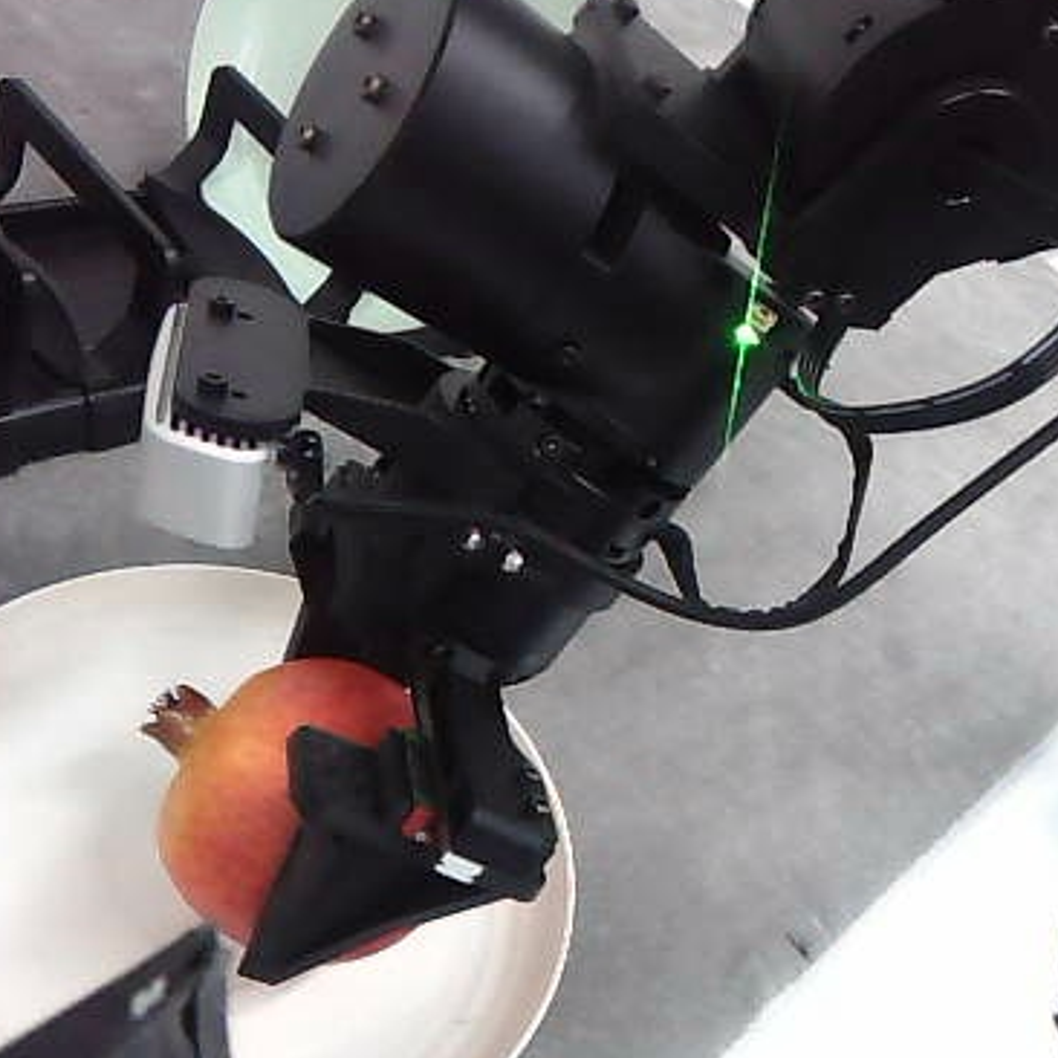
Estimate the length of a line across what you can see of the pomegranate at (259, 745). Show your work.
Real size ≈ 6.0 cm
Edge pixels: (166, 866), (325, 660)
Size in the image = sqrt((325 - 166)^2 + (866 - 660)^2) = 260 px
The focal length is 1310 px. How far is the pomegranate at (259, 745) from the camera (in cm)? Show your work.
Depth = focal length * real size / size in the image = 1310 * 6.0 / 260 = 30.2 cm
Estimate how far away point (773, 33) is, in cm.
24.8
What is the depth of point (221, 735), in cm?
30.2
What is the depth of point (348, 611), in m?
0.308
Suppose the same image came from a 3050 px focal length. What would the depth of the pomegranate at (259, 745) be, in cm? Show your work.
Depth = focal length * real size / size in the image = 3050 * 6.0 / 260 = 70.4 cm
